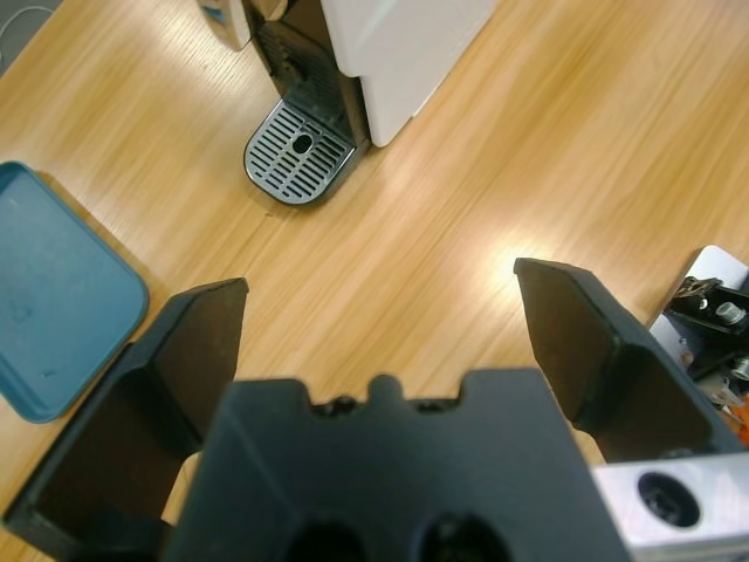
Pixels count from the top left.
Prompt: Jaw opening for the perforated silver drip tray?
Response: It's about 0.084 metres across.

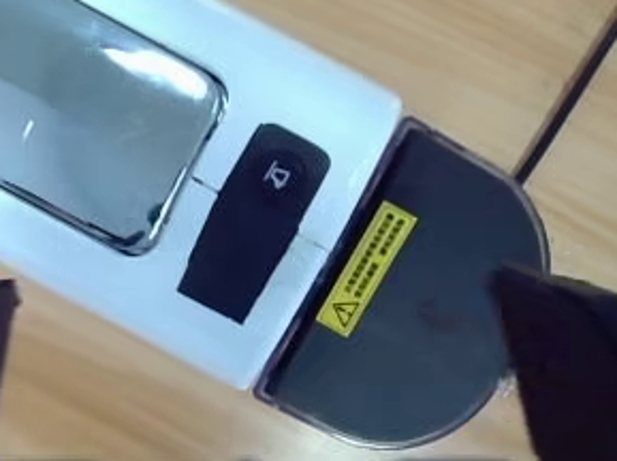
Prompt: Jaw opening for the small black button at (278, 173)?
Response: It's about 0.020 metres across.

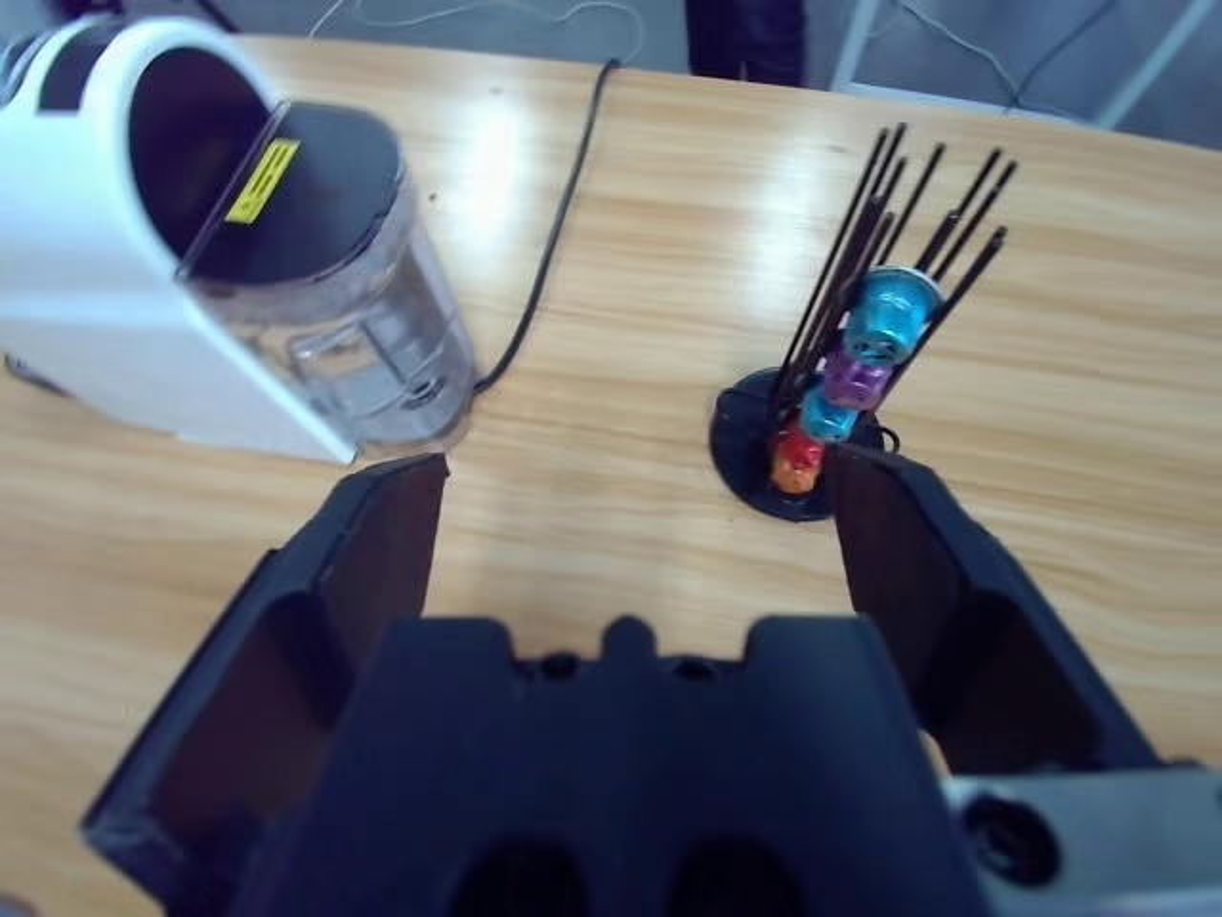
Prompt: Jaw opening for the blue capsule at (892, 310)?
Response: It's about 0.026 metres across.

